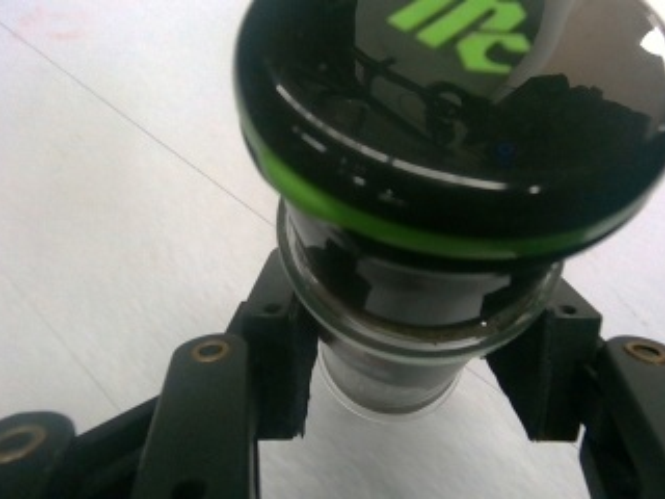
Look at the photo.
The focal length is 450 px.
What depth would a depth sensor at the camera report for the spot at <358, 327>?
about 0.068 m

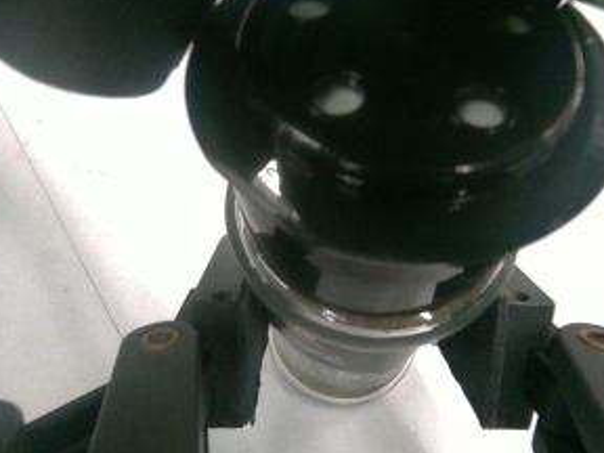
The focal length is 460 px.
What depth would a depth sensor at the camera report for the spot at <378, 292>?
about 0.053 m

